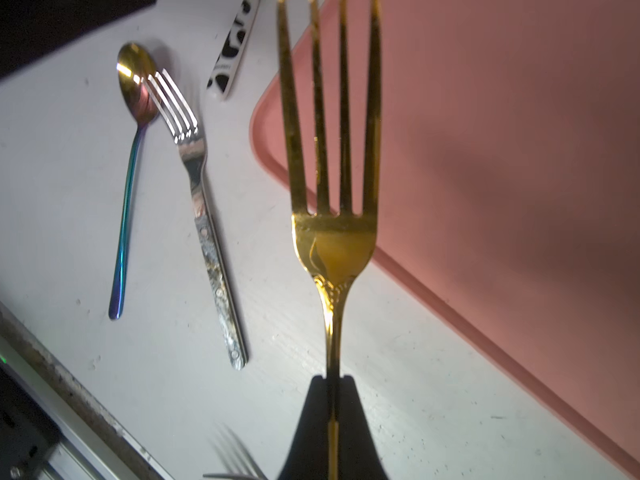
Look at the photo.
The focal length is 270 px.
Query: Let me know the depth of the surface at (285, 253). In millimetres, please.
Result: 209mm
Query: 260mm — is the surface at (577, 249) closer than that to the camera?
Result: Yes
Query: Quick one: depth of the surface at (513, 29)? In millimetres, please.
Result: 174mm
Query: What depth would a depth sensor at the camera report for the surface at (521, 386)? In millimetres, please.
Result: 179mm
